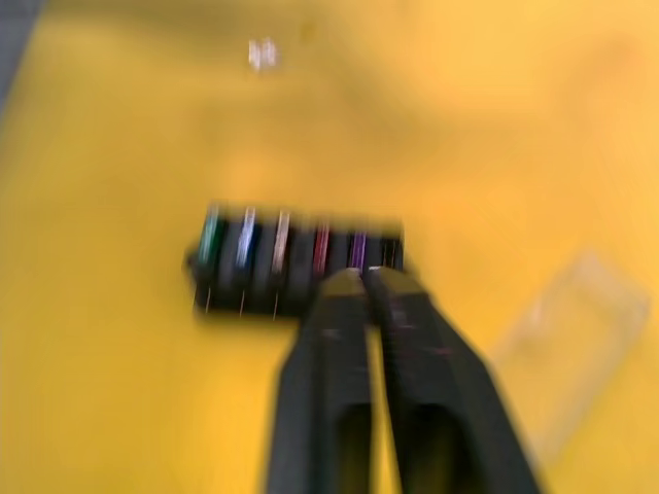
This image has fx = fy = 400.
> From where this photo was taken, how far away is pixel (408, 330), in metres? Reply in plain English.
From the lens, pixel (408, 330) is about 0.070 metres away.
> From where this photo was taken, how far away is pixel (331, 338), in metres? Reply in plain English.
From the lens, pixel (331, 338) is about 0.068 metres away.
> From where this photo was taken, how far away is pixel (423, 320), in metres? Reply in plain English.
From the lens, pixel (423, 320) is about 0.072 metres away.
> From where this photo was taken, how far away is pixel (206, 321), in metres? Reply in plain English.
From the lens, pixel (206, 321) is about 0.185 metres away.
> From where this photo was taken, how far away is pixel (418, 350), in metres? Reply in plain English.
From the lens, pixel (418, 350) is about 0.067 metres away.
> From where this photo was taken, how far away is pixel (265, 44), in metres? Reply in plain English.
From the lens, pixel (265, 44) is about 0.266 metres away.
